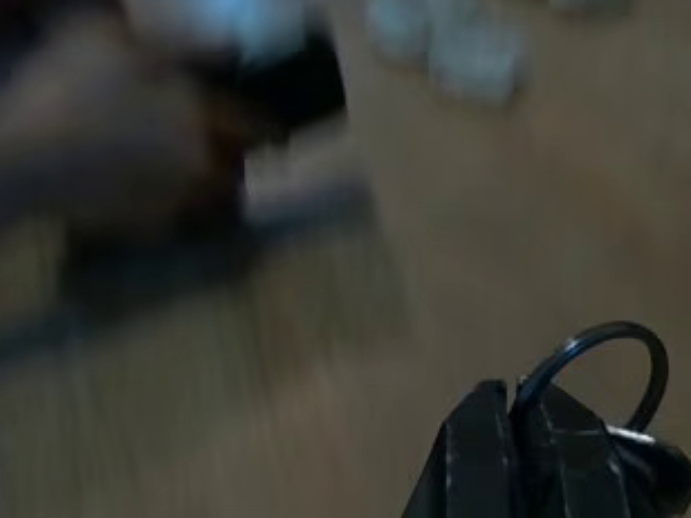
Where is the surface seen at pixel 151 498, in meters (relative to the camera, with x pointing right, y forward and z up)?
(-0.072, 0.342, -0.090)

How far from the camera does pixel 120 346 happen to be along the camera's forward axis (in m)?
0.42

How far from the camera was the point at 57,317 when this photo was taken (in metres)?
0.44

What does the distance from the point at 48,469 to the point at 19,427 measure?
0.102 ft

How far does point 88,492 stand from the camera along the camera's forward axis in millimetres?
348

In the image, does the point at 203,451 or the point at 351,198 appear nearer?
the point at 203,451

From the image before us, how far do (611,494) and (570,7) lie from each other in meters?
0.66

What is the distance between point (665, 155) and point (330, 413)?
254 millimetres

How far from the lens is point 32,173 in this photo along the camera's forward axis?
0.39 metres

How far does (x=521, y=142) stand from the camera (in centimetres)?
52.0

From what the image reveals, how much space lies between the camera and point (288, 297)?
17.10 inches

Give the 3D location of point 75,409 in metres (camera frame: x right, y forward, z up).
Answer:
(-0.112, 0.387, -0.064)

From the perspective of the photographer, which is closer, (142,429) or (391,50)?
(142,429)

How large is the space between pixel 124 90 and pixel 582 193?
23.3 centimetres

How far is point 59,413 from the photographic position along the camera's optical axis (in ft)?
1.27

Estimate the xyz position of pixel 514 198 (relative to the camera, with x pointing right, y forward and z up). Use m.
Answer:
(0.091, 0.476, 0.032)

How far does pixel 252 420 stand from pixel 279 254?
113 millimetres

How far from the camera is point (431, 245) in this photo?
45.0 cm

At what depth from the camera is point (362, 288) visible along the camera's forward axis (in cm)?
43.2

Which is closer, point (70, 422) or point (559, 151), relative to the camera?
point (70, 422)

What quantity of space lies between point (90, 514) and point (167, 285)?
0.456ft
